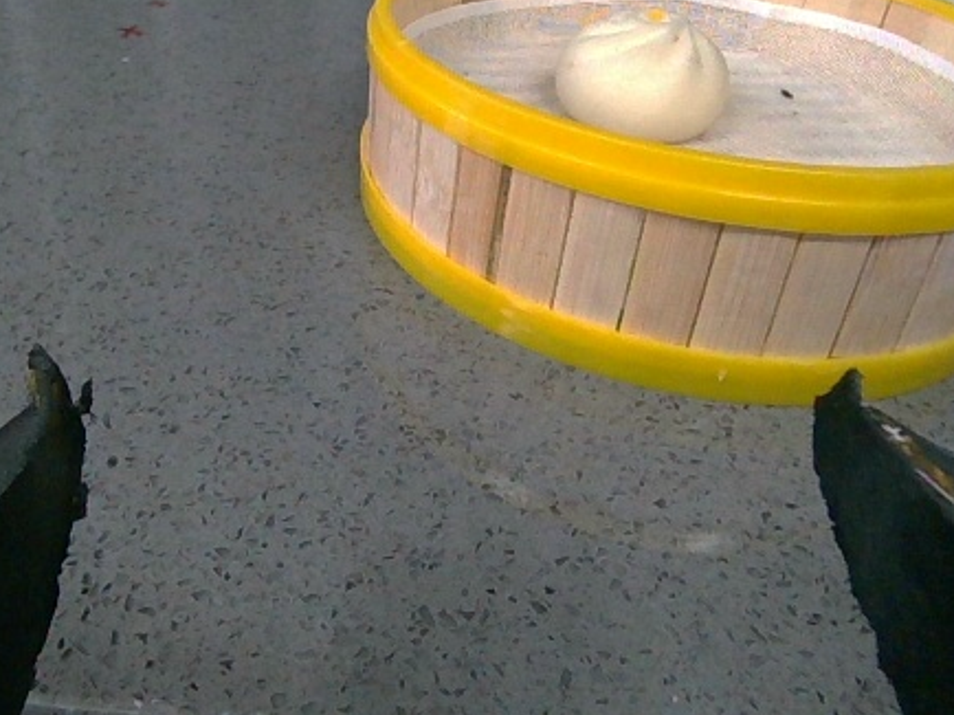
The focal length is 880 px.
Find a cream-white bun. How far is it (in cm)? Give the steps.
Pixel: (642, 78)
Opposite edges: (562, 52), (728, 94)
Size in the image = √((728 - 562)² + (94 - 52)²) = 171 px
Physical size ≈ 5.6 cm
Distance = focal length · physical size / size in the image = 880 · 5.6 / 171 = 28.8 cm
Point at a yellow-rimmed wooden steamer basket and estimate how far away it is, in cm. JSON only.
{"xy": [693, 269], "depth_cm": 20.8}
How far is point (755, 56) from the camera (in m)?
0.366
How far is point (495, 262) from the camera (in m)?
0.237
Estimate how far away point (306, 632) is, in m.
0.166
